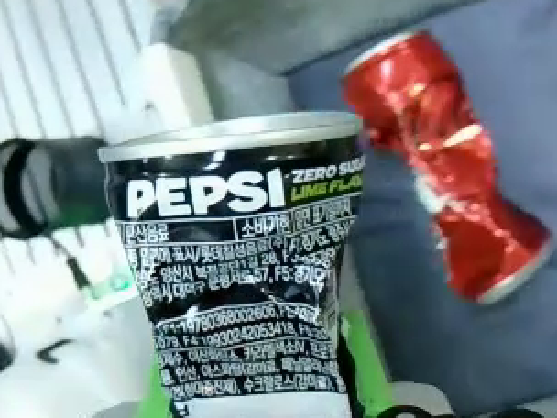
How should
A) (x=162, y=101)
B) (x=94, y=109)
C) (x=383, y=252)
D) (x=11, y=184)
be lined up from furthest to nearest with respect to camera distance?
(x=94, y=109) → (x=11, y=184) → (x=383, y=252) → (x=162, y=101)

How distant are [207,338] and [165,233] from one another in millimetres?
20

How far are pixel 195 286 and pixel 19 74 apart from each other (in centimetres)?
55.5

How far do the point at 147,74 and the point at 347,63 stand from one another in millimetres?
119

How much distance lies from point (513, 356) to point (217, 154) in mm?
288

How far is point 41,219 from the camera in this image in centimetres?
53.0

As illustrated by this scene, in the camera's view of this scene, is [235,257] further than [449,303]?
No

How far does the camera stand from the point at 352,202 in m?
0.122

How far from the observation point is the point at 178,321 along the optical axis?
0.117 metres

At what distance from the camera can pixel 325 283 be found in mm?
117

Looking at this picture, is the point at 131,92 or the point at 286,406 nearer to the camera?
the point at 286,406

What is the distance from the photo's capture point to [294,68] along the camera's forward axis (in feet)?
1.171

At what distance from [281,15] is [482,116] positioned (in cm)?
11.7

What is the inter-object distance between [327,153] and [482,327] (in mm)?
267

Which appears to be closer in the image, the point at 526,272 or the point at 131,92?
the point at 526,272

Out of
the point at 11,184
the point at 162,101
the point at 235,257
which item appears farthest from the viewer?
the point at 11,184

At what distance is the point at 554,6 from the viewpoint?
318 millimetres

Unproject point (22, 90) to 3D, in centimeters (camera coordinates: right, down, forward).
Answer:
(-24.2, -11.3, 59.8)

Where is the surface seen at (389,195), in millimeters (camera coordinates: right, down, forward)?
(60, -7, 357)

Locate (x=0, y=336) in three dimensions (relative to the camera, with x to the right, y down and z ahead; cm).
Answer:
(-28.0, 13.0, 63.0)

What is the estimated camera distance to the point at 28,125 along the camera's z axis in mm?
601

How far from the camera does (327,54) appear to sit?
0.354m

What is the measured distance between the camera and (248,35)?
1.109ft
